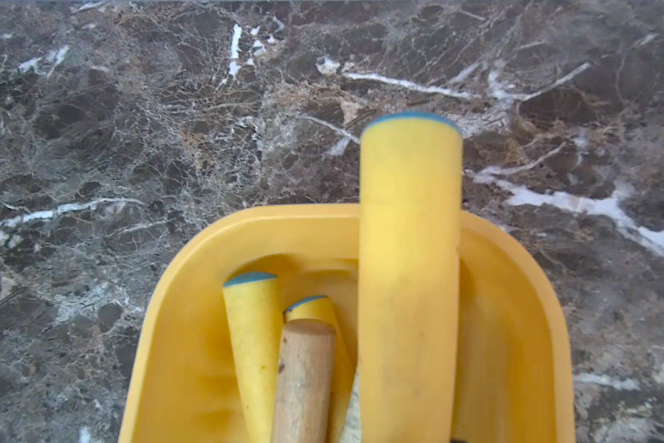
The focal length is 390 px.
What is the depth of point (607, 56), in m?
0.225
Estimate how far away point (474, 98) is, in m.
0.233
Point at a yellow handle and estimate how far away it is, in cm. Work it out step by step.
Position in the image: (411, 143)
Opposite edges: (358, 354), (455, 356)
Span in pixels = sqrt((455 - 358)^2 + (356 - 354)^2) = 97 px
True span: about 2.2 cm
Distance from the camera = focal length * true span / span in pixels = 390 * 2.2 / 97 = 8.8 cm
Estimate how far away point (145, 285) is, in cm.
24.1
